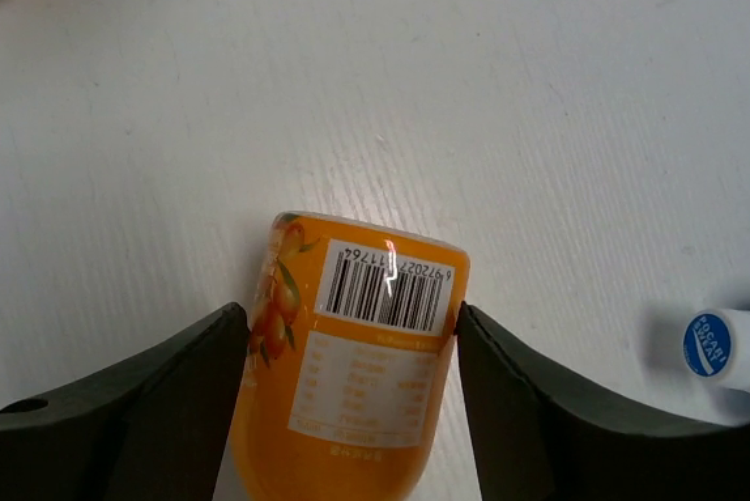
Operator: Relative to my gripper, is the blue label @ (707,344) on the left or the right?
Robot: right
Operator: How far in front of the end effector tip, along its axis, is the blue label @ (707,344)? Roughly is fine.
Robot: approx. 2 centimetres
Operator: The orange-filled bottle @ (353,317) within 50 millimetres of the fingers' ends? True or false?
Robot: true
